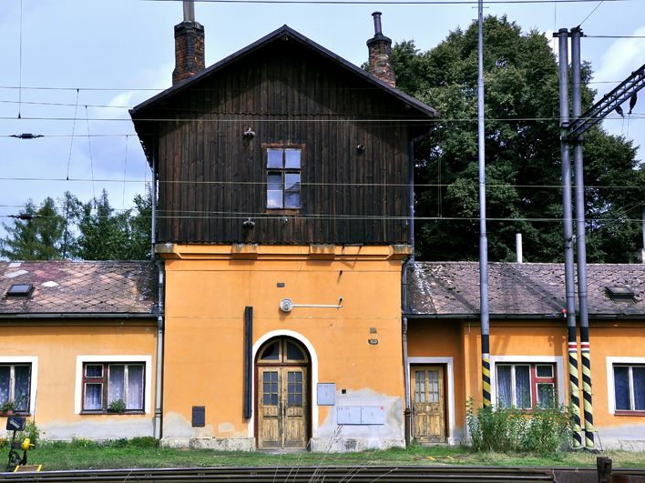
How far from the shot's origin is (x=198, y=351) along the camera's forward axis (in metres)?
17.6

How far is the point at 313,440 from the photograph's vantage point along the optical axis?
17.3 metres

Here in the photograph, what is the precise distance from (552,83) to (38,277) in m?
20.3

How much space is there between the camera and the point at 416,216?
3316cm

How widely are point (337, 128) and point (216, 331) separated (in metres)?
5.80

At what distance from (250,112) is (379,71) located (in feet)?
13.7

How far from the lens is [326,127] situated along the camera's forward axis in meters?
18.4

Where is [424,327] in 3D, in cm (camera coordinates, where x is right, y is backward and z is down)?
(263, -1928, 222)

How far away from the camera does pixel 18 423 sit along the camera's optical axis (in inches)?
539

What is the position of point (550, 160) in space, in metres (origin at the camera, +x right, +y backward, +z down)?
(9.42, -30.78, -3.35)

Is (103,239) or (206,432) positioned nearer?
(206,432)

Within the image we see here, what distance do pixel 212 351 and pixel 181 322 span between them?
1.02m

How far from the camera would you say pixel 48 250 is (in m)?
44.8

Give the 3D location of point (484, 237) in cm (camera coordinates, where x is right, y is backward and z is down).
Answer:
(390, -1798, -9)

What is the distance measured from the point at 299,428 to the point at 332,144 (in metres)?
6.99

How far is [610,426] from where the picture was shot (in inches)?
727

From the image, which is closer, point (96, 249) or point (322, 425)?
point (322, 425)

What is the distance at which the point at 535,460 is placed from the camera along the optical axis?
15416 mm

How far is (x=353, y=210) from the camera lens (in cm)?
1813

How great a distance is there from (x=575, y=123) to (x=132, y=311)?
455 inches
